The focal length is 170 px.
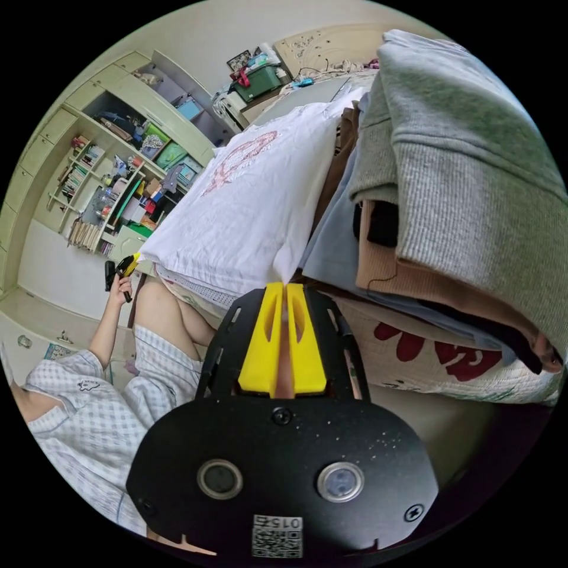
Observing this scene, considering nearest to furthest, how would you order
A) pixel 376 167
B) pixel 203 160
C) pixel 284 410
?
pixel 284 410 < pixel 376 167 < pixel 203 160

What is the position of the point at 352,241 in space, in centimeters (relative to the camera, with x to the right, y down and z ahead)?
(6.2, -4.2, 13.5)

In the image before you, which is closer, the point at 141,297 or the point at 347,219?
the point at 347,219

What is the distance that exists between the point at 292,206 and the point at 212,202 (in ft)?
0.835

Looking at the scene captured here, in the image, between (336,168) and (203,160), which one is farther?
(203,160)

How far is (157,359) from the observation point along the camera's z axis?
335 mm

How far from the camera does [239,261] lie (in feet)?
0.765

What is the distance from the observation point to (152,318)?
37.8 centimetres

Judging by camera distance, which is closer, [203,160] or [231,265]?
[231,265]

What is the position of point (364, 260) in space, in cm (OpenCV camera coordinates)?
(5.9, -2.0, 11.0)

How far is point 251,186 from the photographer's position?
0.291m

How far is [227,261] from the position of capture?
24.8 centimetres

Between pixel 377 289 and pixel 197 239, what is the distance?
0.350 meters

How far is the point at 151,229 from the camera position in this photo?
1717 mm

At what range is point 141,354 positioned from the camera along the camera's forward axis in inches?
13.14

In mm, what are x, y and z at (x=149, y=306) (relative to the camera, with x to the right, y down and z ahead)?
(-378, 50, 389)

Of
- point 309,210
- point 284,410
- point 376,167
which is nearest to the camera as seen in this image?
point 284,410

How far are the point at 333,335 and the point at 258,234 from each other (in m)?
0.195

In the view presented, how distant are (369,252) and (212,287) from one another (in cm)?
24.3

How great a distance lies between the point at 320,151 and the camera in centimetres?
23.0

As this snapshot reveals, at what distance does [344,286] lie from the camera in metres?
0.140

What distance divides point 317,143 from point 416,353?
1.215ft

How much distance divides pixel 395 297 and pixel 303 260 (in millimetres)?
98
